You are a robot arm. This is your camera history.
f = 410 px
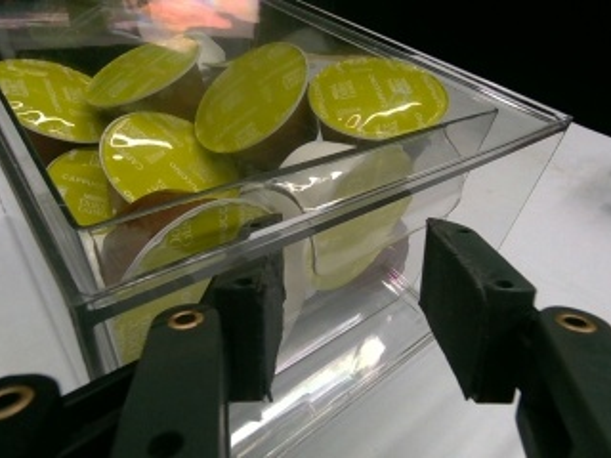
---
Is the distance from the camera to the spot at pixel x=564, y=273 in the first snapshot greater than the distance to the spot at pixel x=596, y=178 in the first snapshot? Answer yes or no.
No.
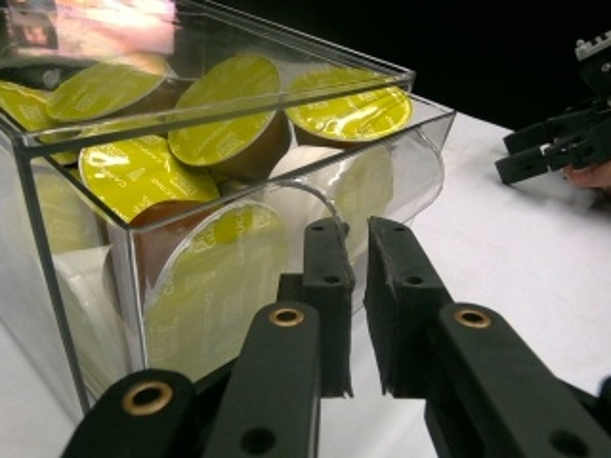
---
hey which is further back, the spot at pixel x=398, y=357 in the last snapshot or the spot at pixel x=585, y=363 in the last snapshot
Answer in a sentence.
That would be the spot at pixel x=585, y=363 in the last snapshot.
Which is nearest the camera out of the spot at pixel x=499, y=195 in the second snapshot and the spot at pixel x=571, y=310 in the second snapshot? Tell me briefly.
Closer: the spot at pixel x=571, y=310 in the second snapshot
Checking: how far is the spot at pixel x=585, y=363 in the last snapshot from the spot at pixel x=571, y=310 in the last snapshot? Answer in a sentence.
I'd say 4.9 centimetres.
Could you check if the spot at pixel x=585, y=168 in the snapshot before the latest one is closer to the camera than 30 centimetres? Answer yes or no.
No.
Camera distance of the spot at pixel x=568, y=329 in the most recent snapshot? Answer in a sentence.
Its depth is about 26.6 centimetres.
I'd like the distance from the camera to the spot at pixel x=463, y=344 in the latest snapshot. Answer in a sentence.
It's roughly 6.5 centimetres from the lens.
